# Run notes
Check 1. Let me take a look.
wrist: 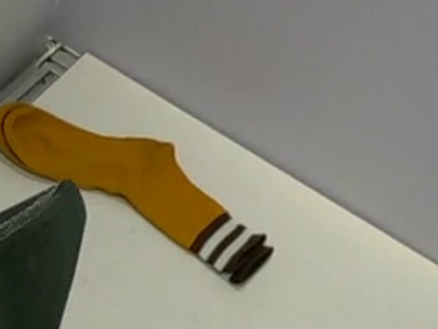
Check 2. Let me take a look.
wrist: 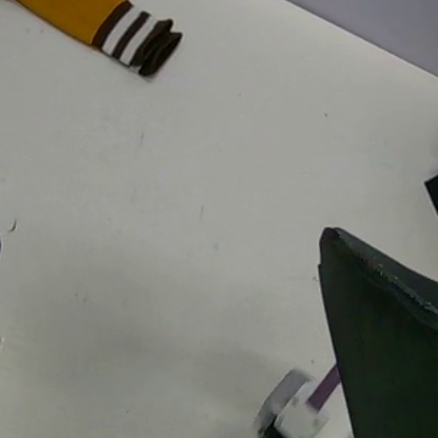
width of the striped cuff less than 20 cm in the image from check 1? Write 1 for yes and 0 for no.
1
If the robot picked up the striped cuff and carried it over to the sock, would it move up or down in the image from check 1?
Up
